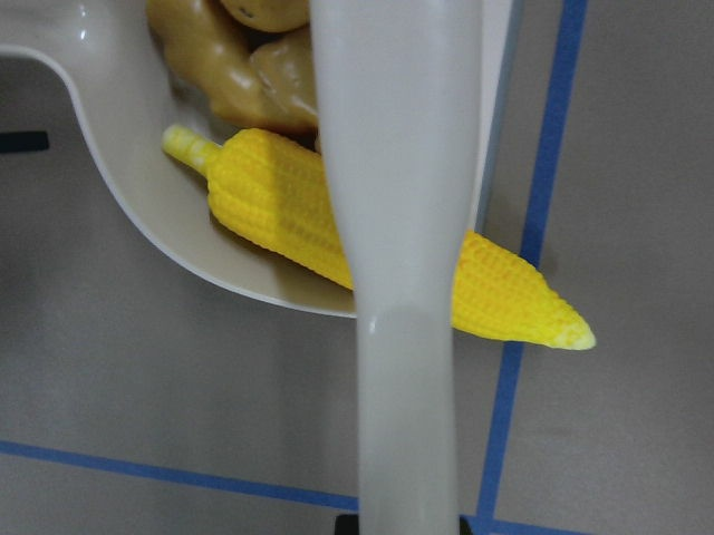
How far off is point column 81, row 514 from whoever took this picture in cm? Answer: Looks like 32.6 centimetres.
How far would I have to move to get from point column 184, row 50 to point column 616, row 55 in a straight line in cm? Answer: Estimated: 16.9 centimetres.
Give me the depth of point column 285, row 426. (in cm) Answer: Roughly 27.7 centimetres from the viewpoint.
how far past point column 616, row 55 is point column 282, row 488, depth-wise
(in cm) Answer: That's about 9.1 centimetres.
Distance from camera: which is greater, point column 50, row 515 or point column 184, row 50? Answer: Point column 50, row 515 is further away.
